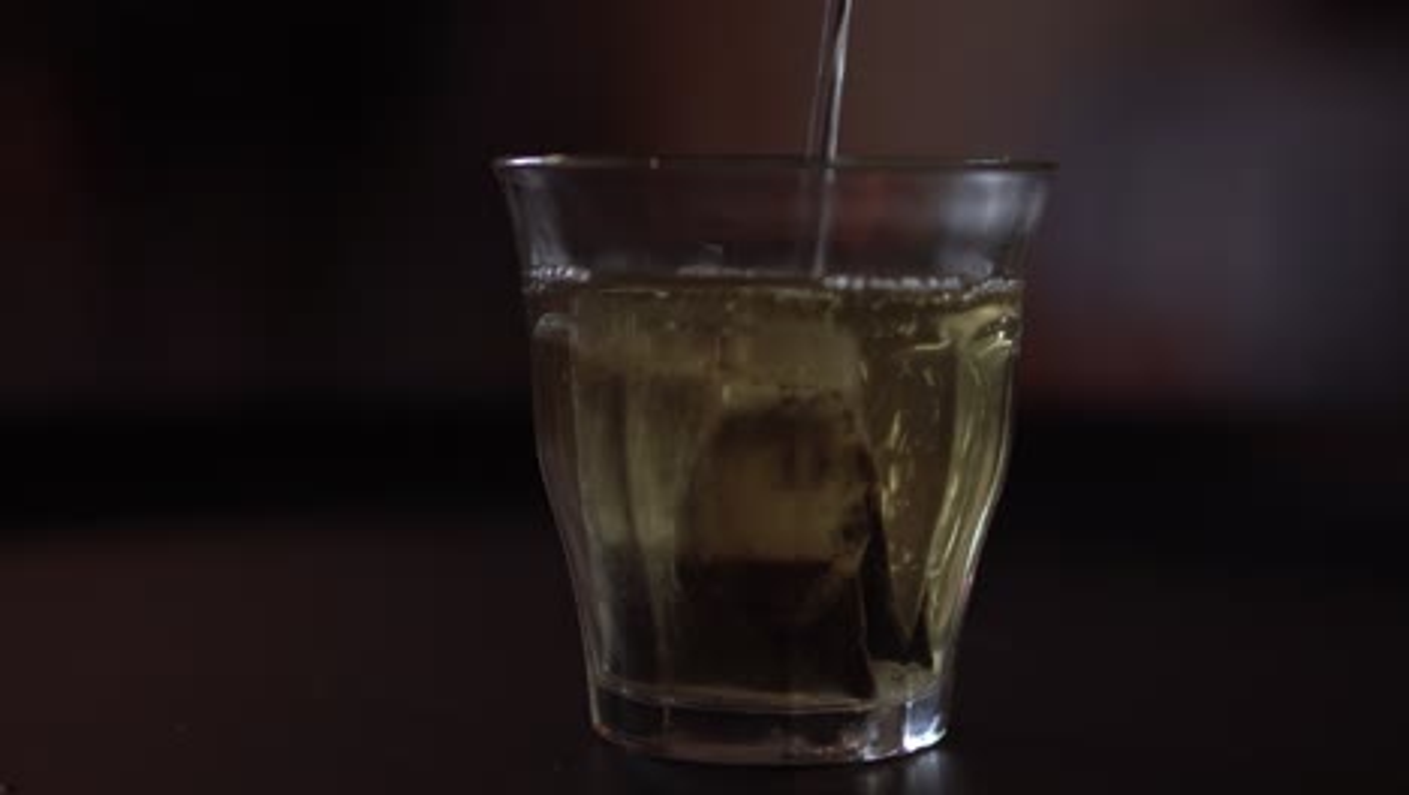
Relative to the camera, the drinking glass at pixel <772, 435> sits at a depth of 495 millimeters.
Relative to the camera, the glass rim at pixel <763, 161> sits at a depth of 486 millimeters.
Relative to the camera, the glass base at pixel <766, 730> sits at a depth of 497 millimeters.
